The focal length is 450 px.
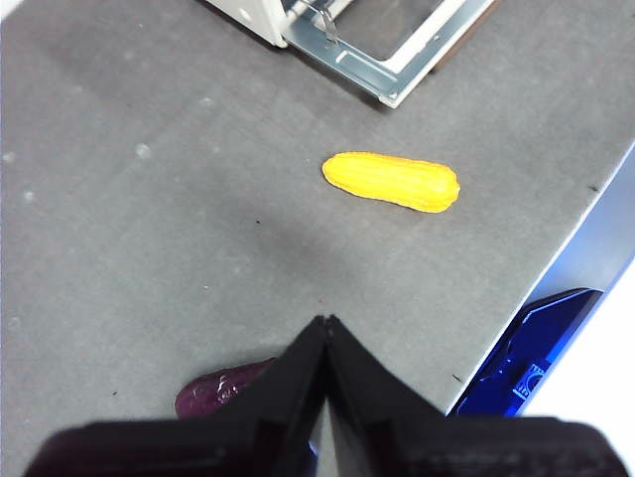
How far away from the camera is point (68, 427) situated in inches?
17.58

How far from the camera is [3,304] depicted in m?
0.504

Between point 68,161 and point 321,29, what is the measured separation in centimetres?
33.9

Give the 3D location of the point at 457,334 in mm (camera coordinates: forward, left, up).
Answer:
(406, -119, -85)

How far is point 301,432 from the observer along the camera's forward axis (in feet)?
0.283

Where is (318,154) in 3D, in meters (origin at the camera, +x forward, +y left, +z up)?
(0.489, 0.007, 0.092)

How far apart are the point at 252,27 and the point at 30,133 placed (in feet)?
1.037

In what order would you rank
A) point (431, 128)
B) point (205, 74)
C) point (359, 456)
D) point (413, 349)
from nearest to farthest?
1. point (359, 456)
2. point (413, 349)
3. point (431, 128)
4. point (205, 74)

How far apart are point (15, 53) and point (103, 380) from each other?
48.1 centimetres

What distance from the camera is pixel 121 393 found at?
44.7 centimetres

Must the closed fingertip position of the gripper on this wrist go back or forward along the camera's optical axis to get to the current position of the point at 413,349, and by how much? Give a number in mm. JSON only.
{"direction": "forward", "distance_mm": 287}

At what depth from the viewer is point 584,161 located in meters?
0.433

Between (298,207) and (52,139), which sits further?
(52,139)

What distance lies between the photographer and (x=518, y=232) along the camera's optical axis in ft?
1.391

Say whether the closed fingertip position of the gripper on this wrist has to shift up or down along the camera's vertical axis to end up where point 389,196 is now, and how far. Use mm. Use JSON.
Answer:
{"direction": "up", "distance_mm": 71}

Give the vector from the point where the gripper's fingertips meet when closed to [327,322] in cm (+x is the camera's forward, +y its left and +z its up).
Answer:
(0.1, 0.0, 0.7)

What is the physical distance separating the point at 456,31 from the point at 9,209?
0.545 meters

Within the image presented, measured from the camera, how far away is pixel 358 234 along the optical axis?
0.453 meters

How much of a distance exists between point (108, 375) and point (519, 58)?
53.6 centimetres

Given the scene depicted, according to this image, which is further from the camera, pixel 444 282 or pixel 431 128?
pixel 431 128

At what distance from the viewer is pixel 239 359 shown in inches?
17.19

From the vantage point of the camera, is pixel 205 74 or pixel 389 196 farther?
pixel 205 74

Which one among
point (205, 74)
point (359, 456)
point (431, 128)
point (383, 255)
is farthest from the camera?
point (205, 74)

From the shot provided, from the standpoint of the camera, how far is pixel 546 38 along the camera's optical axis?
481mm

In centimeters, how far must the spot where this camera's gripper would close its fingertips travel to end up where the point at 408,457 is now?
7.2

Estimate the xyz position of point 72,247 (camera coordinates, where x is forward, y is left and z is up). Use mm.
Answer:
(510, 284, -10)

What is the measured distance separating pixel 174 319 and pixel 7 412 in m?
0.198
